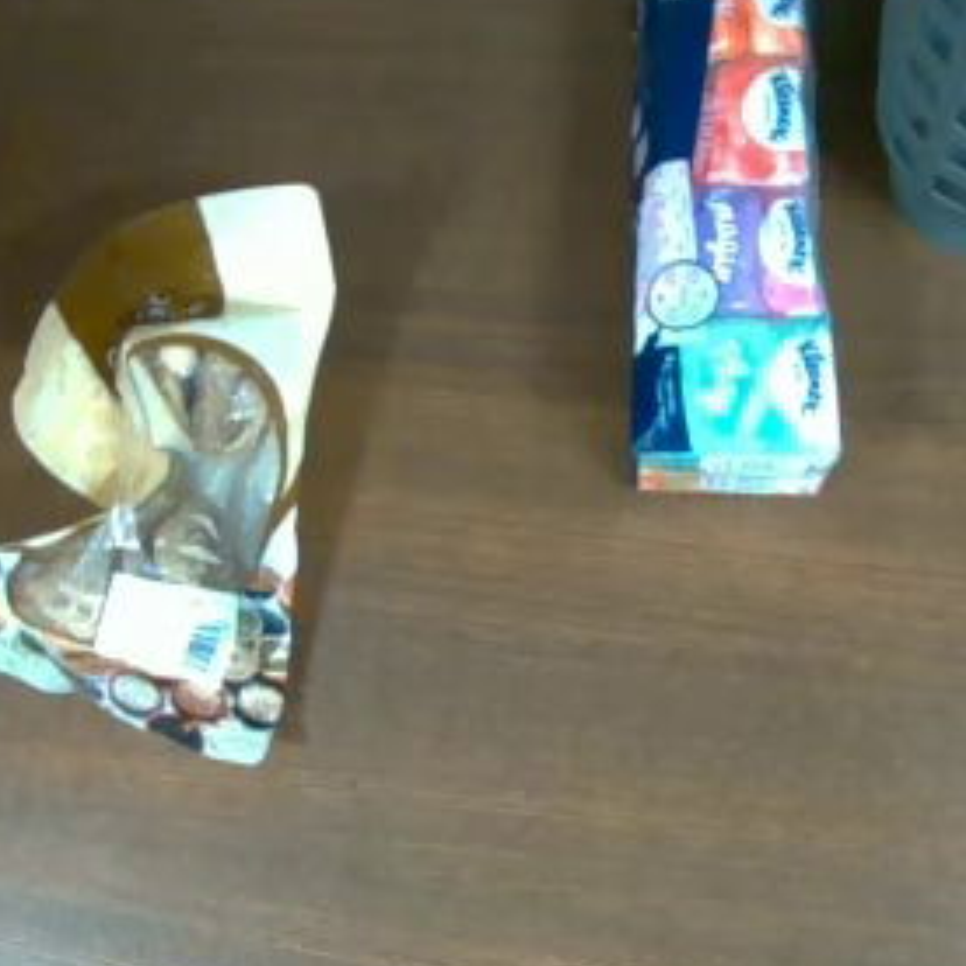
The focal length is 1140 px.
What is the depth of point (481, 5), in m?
0.516
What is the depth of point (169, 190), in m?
0.506
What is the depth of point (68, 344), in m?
0.414
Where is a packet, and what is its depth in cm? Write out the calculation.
Position in the image: (124, 610)
Edges: (67, 691), (258, 190)
Span in pixels = √((258 − 67)² + (691 − 190)²) = 536 px
Physical span ≈ 20.0 cm
Depth = focal length × physical span ÷ span in pixels = 1140 × 20.0 ÷ 536 = 42.5 cm
